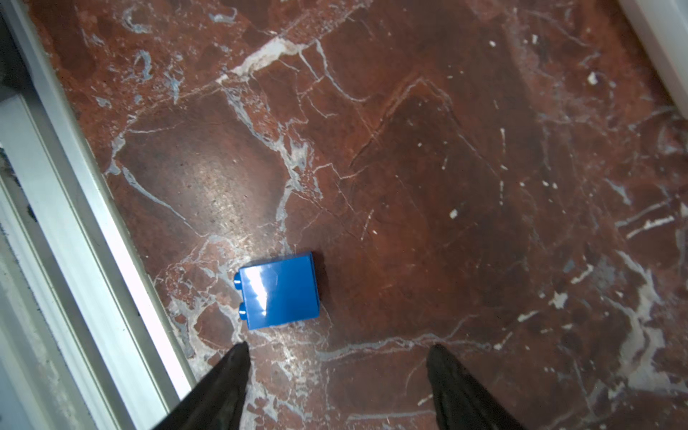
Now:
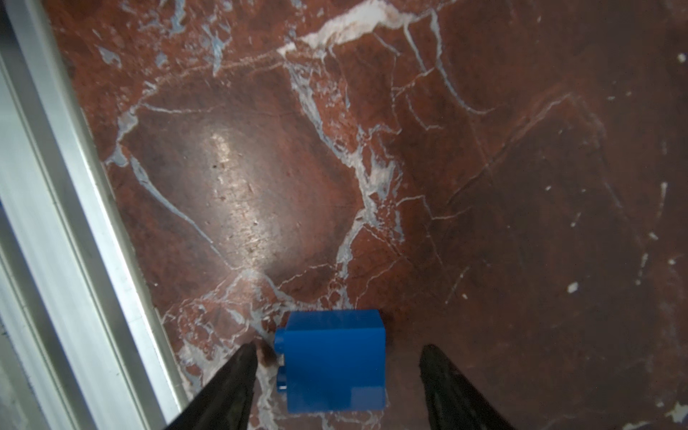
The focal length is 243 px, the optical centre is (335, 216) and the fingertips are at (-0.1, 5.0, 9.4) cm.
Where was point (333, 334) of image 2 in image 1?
[273, 266]
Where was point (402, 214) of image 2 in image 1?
[318, 178]
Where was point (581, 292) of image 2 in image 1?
[460, 216]
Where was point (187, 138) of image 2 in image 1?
[160, 148]
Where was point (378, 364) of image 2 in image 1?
[310, 283]
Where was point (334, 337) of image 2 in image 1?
[274, 267]
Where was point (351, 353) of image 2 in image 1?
[288, 278]
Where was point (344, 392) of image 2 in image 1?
[289, 309]
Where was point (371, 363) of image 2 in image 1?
[304, 283]
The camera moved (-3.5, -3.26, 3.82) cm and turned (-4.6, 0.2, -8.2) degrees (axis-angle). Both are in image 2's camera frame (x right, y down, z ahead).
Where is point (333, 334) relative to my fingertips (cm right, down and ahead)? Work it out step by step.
Match in image 1: (273, 266)
Lens distortion: small
Corrected for the turn = (273, 266) rotated by (4.6, -0.2, 8.2) degrees = (268, 237)
Shift in y = 237 − 334 = -97 px
Pixels from centre = 237 − 216 = 21 px
Depth = (focal length × move down − pixels from centre × move ahead) / shift = (243 × (-3.26) − 21 × 3.82) / (-97) = (-792.18 − 80.22) / (-97) = -872.4 / (-97) = 9.0 cm
Right of the camera ≈ -0.1 cm
Down from the camera ≈ 4.1 cm
From the fingertips = (right, down, depth) − fingertips = (-0.1, 4.1, 9.0) − (-0.1, 5.0, 9.4) = (0.0, -0.9, -0.4) cm
Between the fingers? maybe
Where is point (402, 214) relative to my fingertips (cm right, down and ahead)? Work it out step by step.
Match in image 1: (318, 178)
Lens distortion: small
Corrected for the turn = (318, 178) rotated by (4.6, -0.2, 8.2) degrees = (324, 156)
Shift in x = 324 − 402 = -78 px
Pixels from centre = 324 − 335 = -11 px
Depth = (focal length × move right − pixels from centre × move ahead) / shift = (243 × (-3.5) − (-11) × 3.82) / (-78) = (-850.5 − (-42.02)) / (-78) = -808.48 / (-78) = 10.4 cm
Right of the camera = (x − centre x) × depth / focal length = (402 − 335) × 10.4 / 243 = 2.9 cm
Down from the camera = (y − centre y) × depth / focal length = (214 − 216) × 10.4 / 243 = -0.1 cm
From the fingertips = (right, down, depth) − fingertips = (2.9, -0.1, 10.4) − (-0.1, 5.0, 9.4) = (3.0, -5.1, 1.0) cm
Between the fingers? no
